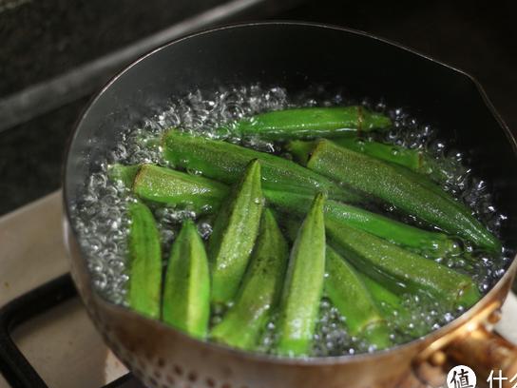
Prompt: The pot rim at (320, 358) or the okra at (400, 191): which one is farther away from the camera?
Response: The okra.

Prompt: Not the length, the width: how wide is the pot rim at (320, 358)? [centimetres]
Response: About 17.2 centimetres.

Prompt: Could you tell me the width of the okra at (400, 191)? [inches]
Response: About 0.6 inches.

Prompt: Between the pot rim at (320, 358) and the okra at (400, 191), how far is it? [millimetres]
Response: About 127 millimetres.

